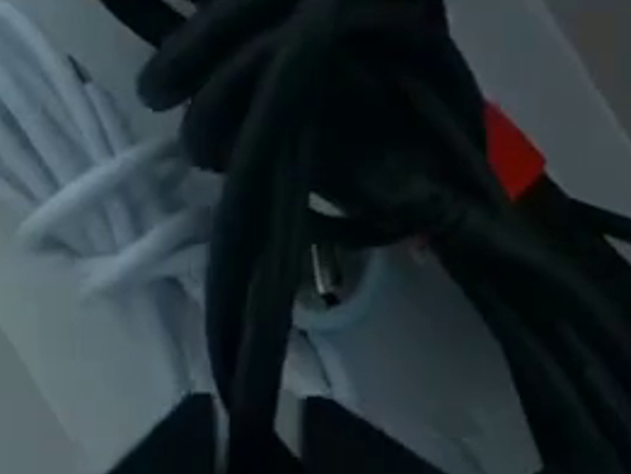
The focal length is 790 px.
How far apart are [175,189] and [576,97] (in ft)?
0.260

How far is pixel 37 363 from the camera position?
0.163 m

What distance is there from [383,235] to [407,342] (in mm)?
48

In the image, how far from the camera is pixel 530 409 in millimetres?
124

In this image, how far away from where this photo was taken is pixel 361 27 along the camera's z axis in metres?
0.108

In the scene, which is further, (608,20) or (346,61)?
(608,20)

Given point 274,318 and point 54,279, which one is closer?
point 274,318

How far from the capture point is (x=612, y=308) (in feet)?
0.389

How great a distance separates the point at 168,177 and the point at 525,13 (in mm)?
76

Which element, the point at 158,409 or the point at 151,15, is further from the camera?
the point at 158,409

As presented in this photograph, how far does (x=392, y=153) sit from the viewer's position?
0.379 ft

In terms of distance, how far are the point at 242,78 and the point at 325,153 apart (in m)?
0.017

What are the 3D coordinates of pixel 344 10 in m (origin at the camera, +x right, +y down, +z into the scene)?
(0.003, -0.029, 0.106)

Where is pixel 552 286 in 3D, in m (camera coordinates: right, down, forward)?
(0.033, 0.007, 0.116)

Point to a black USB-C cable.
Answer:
(315,124)

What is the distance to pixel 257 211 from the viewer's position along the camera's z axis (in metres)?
0.105

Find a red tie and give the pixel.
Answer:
(513, 146)

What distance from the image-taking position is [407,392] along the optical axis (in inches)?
6.32

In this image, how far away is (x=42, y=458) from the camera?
154 millimetres
